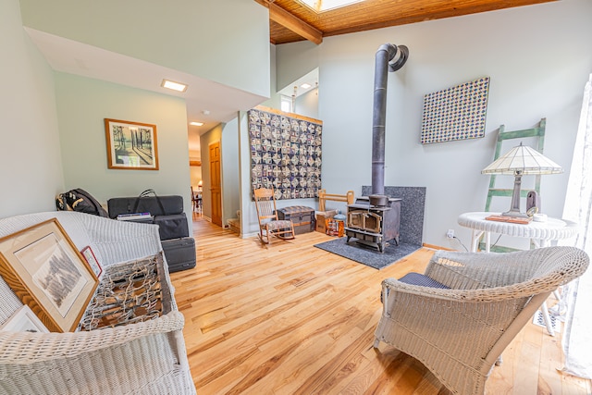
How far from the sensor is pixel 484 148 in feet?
9.09

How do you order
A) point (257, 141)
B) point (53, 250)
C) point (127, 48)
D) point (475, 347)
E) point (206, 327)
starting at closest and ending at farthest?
point (475, 347) → point (53, 250) → point (206, 327) → point (127, 48) → point (257, 141)

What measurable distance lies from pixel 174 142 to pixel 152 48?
1.26 m

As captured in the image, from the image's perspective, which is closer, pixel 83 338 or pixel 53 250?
pixel 83 338

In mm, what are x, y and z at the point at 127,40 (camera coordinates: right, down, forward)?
(-1710, -1593, 2041)

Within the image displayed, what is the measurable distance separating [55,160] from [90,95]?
914mm

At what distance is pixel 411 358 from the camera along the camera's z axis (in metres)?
1.33

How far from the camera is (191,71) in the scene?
2.40 m

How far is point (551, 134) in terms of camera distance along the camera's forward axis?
232 cm

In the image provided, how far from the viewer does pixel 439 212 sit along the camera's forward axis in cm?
319

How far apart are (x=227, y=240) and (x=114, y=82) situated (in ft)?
9.06

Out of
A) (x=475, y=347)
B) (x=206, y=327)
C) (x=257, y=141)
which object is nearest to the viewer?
(x=475, y=347)

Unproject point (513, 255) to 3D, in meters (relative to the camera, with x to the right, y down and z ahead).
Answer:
(1.24, 0.33, 1.15)

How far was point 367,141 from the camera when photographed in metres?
3.95

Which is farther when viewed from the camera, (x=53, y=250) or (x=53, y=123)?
(x=53, y=123)

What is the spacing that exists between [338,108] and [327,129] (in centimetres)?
48

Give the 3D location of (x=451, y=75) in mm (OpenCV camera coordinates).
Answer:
(2313, -1812, 2990)

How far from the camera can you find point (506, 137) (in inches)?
101

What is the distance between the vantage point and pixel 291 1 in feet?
11.0

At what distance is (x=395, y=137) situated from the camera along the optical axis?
358 cm

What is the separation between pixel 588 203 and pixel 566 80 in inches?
78.8

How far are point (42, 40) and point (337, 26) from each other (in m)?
4.23
